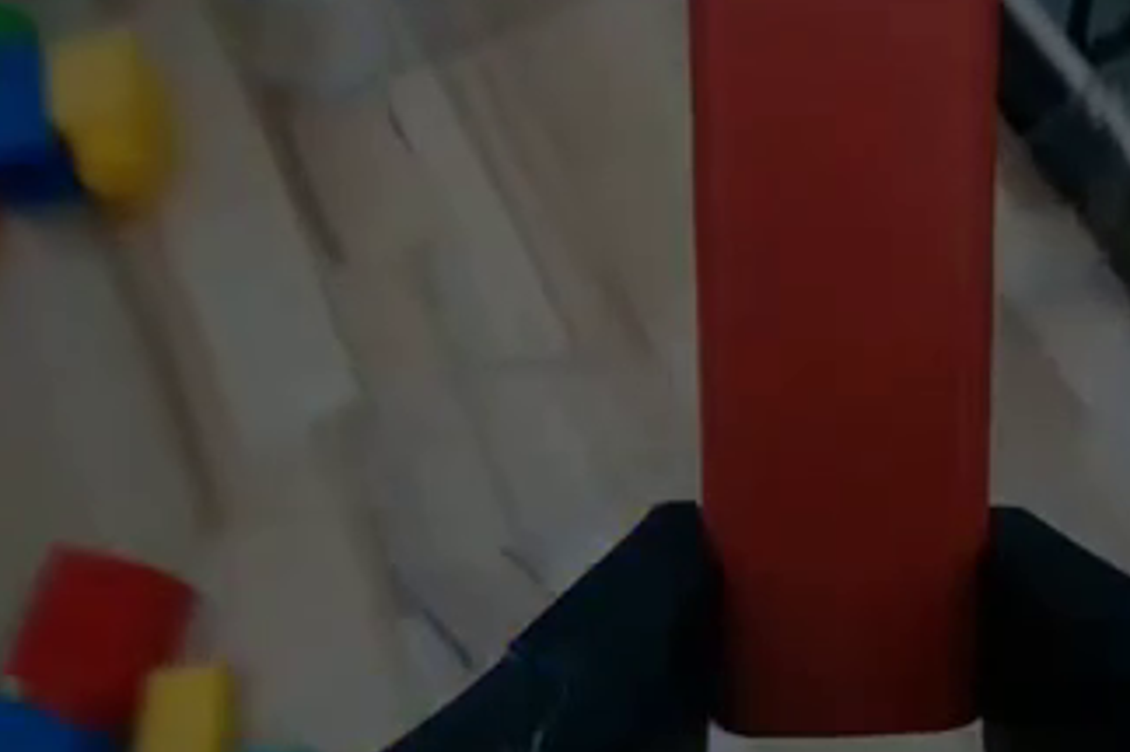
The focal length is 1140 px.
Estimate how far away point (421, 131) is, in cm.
42.3
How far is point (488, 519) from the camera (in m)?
0.362
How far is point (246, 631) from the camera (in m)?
0.350
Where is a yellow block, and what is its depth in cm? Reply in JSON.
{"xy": [183, 739], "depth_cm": 32.2}
